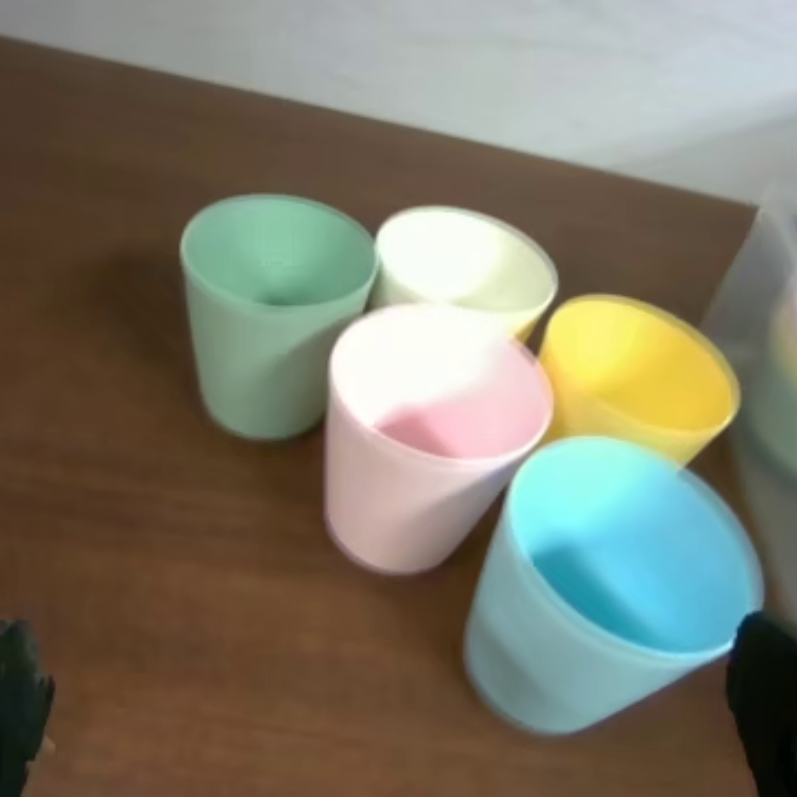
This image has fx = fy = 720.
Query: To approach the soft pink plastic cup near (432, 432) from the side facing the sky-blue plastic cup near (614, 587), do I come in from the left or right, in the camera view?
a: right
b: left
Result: a
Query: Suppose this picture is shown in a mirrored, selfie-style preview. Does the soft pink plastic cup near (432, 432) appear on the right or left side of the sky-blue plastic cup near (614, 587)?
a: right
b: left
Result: a
